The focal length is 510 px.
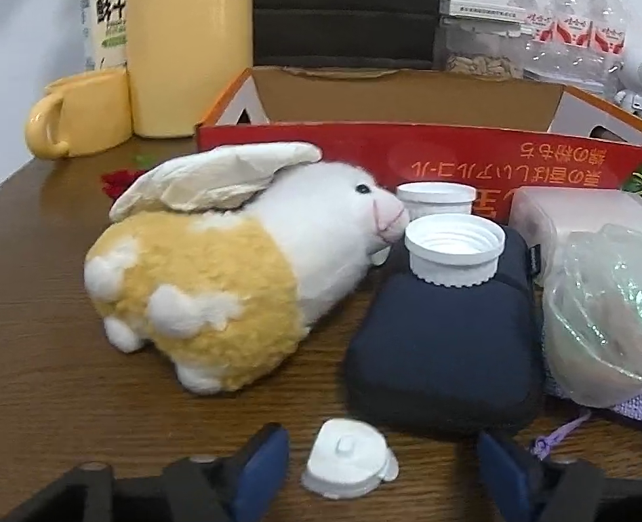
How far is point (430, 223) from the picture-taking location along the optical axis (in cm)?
21.2

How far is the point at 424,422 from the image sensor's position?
158 mm

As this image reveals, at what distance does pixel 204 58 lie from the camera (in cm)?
46.8

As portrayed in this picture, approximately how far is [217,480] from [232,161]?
14.1 cm

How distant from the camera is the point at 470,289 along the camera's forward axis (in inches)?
7.68

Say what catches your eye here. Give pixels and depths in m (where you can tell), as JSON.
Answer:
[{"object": "small white flip lid", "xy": [348, 458], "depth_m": 0.150}, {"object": "clear crumpled bag", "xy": [622, 312]}, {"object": "white cap", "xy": [454, 249], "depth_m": 0.192}, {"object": "red cardboard box", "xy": [442, 156], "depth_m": 0.271}, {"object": "yellow thermos", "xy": [187, 8], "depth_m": 0.439}, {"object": "dark blue pouch", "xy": [449, 347], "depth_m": 0.171}]

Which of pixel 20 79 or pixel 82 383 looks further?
pixel 20 79

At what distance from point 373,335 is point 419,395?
31 millimetres

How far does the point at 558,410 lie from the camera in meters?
0.173

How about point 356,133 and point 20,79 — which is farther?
point 20,79

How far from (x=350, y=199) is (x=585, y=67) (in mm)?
638

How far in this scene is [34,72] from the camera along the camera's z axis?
0.693 metres

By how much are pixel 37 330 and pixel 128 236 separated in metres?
0.088

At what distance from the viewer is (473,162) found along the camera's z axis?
0.273 m

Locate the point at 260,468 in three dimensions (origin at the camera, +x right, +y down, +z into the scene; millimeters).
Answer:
(-14, 46, 107)

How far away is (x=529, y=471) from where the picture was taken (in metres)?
0.094

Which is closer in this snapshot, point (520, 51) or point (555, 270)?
point (555, 270)

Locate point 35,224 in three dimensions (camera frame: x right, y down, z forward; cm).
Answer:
(-21.7, -3.2, 34.0)
